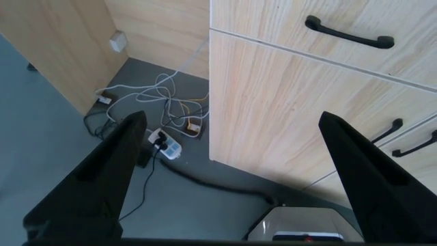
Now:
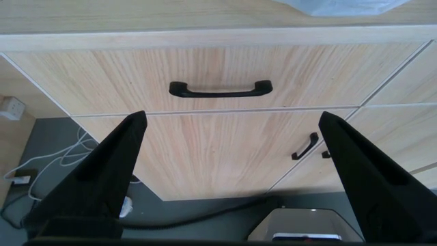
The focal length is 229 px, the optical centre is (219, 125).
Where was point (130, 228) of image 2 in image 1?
[172, 171]
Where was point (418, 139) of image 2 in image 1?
out of view
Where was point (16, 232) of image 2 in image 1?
[90, 138]
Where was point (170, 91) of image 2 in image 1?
[305, 22]
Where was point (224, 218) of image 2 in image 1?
[257, 195]
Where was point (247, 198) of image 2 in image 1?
[284, 187]
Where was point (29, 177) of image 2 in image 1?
[110, 99]
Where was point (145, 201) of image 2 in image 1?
[194, 154]
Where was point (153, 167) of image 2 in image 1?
[232, 109]
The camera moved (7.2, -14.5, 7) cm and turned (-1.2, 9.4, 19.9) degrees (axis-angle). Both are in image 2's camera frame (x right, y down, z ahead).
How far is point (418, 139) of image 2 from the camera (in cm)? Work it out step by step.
Match in image 1: out of view, so can't triangulate
Depth: about 50.2 cm
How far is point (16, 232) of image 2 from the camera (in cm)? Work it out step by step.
Match in image 1: (90, 138)
Lens distortion: small
With the camera's turn undone = (90, 138) rotated by (1.2, -9.4, -19.9) degrees = (50, 189)
Disparity in y = 189 - 232 = -43 px
Pixels from centre = 189 - 125 = 64 px
Depth = (focal length * move down - pixels from centre * move ahead) / disparity = (229 * (-14.5) - 64 * 7) / (-43) = (-3320.5 - 448) / (-43) = -3768.5 / (-43) = 87.6 cm
